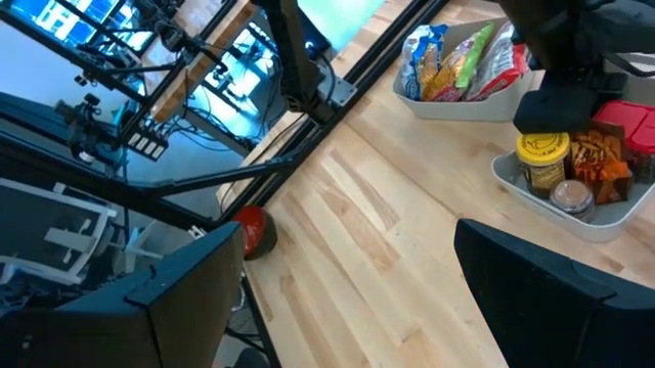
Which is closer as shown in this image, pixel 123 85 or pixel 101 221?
pixel 123 85

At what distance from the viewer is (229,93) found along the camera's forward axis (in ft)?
9.095

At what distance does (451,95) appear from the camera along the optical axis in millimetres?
501

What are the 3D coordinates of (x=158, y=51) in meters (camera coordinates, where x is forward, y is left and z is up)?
(2.083, 1.054, 0.820)

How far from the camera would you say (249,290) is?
2.218ft

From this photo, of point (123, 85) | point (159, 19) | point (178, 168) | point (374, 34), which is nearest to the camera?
point (374, 34)

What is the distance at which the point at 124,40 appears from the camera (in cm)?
237.7

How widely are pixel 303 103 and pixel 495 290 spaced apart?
60.8 cm

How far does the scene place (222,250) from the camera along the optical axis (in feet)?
0.289

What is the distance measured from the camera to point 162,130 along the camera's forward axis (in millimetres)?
1720

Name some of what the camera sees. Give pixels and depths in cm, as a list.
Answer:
- jar (540, 153): 34.7 cm

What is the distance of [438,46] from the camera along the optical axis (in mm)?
501

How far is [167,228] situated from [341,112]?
241.6 cm

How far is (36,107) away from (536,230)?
4.286m

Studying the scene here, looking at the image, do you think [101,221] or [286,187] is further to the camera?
[101,221]

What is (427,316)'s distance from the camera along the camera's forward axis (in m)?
0.451

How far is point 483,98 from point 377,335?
0.374 meters

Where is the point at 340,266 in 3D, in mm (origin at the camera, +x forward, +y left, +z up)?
(569, -25, -144)
